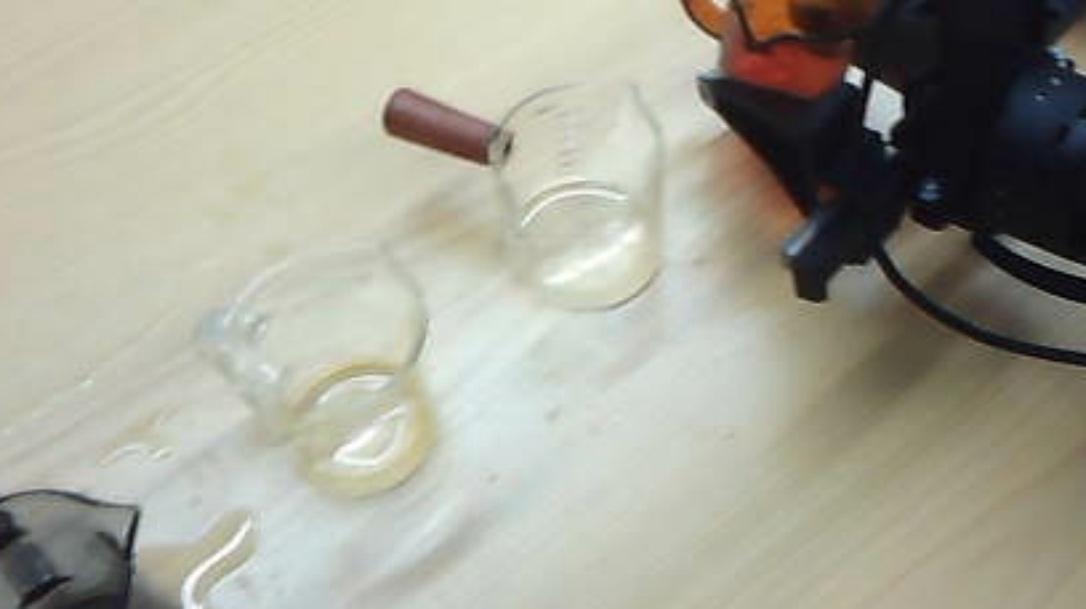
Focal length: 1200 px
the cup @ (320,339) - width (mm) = 68
